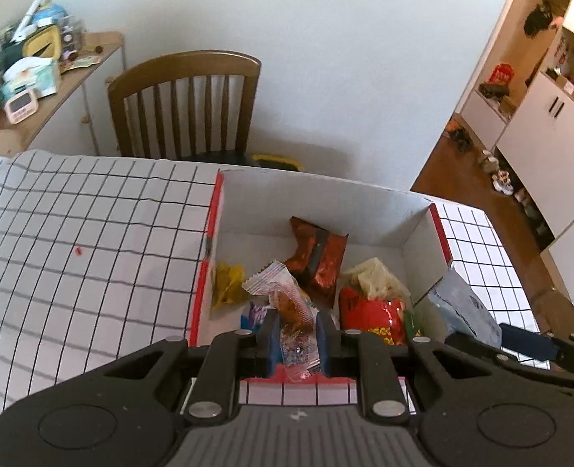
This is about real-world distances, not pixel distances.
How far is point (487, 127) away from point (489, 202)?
78.8 centimetres

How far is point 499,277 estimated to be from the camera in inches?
18.45

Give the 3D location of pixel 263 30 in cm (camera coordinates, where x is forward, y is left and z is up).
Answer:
(85.9, 8.0, 65.5)

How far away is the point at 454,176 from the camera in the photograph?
2026mm

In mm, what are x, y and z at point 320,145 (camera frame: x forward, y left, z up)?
(1252, -138, 361)

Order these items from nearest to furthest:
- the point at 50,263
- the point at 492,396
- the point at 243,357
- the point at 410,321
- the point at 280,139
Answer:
the point at 492,396, the point at 243,357, the point at 410,321, the point at 50,263, the point at 280,139

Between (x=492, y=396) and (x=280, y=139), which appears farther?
(x=280, y=139)

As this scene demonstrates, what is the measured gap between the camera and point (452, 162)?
2141 millimetres

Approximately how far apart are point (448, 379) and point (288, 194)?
0.330m

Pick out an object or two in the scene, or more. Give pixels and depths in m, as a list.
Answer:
- red bag (374, 317): 0.320 m
- red box (204, 281): 0.268 m
- dark-red packet (320, 256): 0.375 m
- checked tablecloth (70, 256): 0.359 m
- yellow wrapper (227, 284): 0.348 m

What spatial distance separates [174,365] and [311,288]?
30.2 cm

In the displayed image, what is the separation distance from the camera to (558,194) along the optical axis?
1.507 meters

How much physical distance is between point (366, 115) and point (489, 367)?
3.949 feet

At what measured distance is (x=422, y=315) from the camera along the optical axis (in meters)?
0.377

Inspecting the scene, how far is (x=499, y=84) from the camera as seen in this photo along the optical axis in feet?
6.977

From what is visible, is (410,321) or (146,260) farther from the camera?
(146,260)

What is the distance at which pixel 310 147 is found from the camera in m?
1.260

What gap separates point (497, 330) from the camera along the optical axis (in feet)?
0.592
